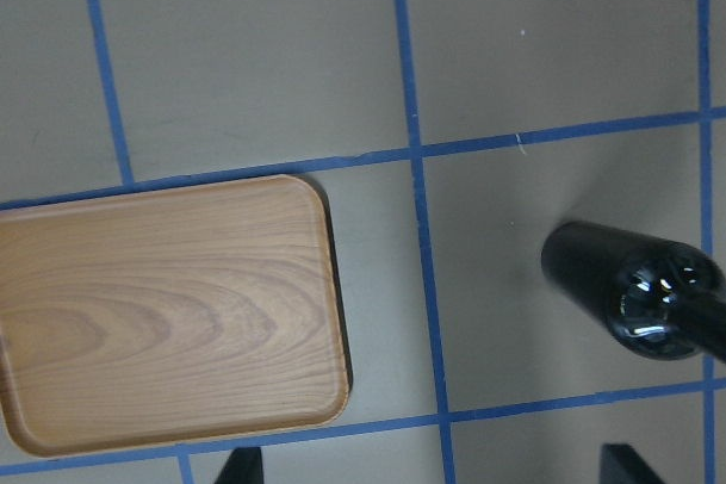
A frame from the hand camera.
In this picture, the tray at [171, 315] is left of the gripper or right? left
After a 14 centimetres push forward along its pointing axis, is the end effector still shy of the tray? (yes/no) yes
